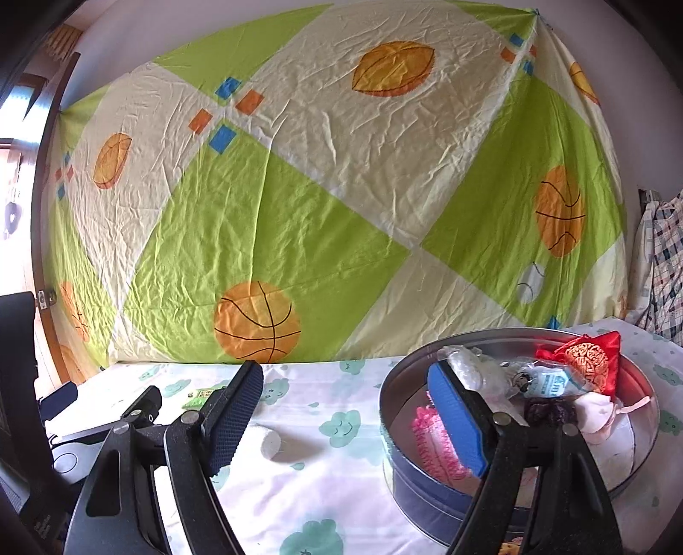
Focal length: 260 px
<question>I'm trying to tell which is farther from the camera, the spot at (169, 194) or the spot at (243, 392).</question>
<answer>The spot at (169, 194)</answer>
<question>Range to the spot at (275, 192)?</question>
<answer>About 33.8 centimetres</answer>
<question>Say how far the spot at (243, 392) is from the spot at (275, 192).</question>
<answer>About 31.1 centimetres</answer>
